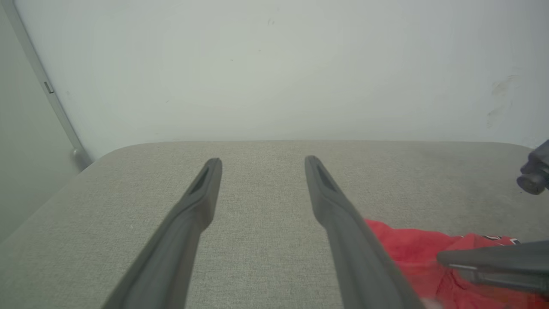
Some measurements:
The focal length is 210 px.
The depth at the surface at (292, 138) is seventy-one centimetres.
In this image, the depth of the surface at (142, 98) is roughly sixty-four centimetres.
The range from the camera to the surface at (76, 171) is seventy-two centimetres.
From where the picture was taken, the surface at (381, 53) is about fifty-eight centimetres away.
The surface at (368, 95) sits sixty-four centimetres from the camera.
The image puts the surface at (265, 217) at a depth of thirty centimetres.
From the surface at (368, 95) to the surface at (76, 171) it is one hundred two centimetres.
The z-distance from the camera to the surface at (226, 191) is thirty-four centimetres.
